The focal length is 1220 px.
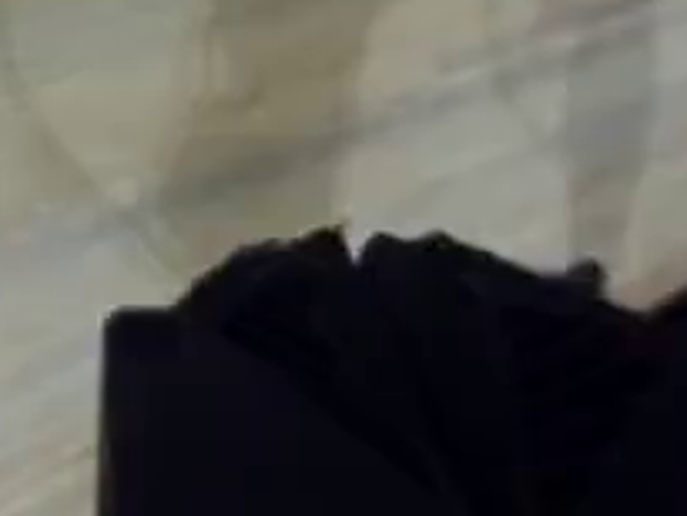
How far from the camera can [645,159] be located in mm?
826

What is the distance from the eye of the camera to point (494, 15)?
25.01 inches

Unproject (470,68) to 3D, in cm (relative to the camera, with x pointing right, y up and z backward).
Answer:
(6.2, 9.5, -63.3)

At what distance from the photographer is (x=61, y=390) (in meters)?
0.47

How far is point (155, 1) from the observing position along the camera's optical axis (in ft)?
1.47

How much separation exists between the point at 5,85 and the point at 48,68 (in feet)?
0.06

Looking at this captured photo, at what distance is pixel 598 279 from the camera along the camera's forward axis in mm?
817

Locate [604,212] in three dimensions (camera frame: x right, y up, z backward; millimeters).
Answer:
(156, 29, -806)

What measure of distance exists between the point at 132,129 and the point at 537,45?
0.960 feet

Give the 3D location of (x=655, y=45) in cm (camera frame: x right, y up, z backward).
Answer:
(18.3, 13.0, -78.9)

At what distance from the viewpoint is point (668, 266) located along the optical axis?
2.984 ft

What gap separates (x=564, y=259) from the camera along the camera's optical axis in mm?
783

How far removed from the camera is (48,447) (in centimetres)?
47.3

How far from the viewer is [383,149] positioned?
595mm

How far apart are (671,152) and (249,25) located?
1.434 ft

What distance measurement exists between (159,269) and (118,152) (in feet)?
0.20
